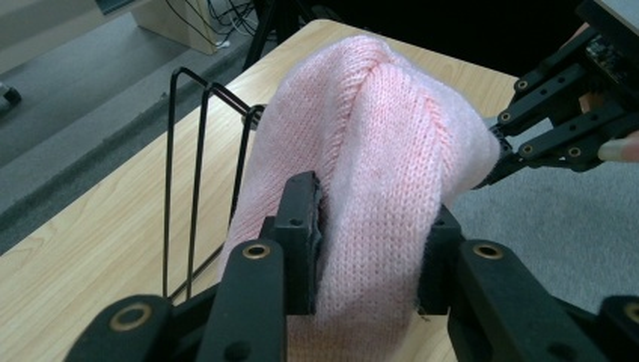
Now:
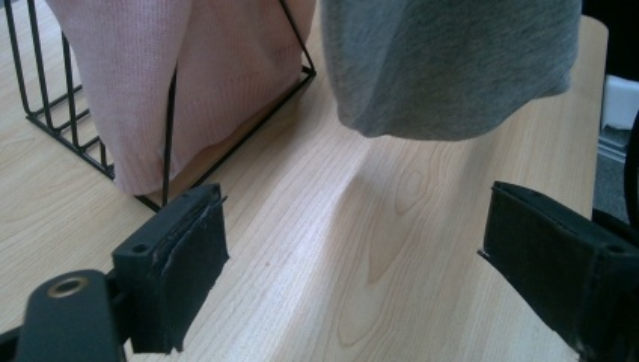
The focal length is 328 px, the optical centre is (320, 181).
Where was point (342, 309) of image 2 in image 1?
out of view
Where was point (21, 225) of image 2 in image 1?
out of view
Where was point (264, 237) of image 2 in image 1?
out of view
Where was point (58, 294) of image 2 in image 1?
on the gripper
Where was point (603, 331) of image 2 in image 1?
on the gripper
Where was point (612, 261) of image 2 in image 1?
on the gripper
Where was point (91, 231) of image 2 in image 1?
out of view
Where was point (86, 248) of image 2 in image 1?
out of view
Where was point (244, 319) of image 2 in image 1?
out of view
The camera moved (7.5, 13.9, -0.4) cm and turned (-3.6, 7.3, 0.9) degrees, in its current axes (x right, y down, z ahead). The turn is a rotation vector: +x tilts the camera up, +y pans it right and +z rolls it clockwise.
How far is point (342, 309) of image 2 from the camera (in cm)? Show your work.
Same point in image 1: out of view, so can't triangulate
Depth ≈ 20.2 cm
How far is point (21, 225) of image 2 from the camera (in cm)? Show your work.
Same point in image 1: out of view, so can't triangulate
Depth ≈ 21.9 cm
